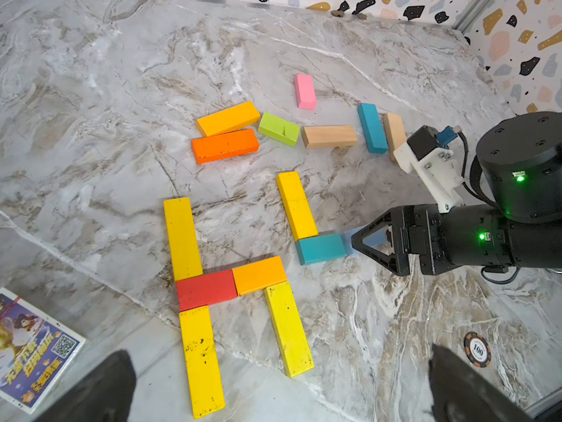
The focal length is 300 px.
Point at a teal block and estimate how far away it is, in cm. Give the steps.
Location: (372, 127)
Edge pixels: (366, 103), (379, 153)
Size in the image = √((379 − 366)² + (153 − 103)²) = 52 px
Physical size ≈ 9.3 cm
Depth = focal length × physical size ÷ size in the image = 300 × 9.3 ÷ 52 = 53.7 cm
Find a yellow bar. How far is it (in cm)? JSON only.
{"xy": [195, 319], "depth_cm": 30.5}
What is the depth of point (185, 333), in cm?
29.8
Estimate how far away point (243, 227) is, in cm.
37.7
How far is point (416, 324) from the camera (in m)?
0.389
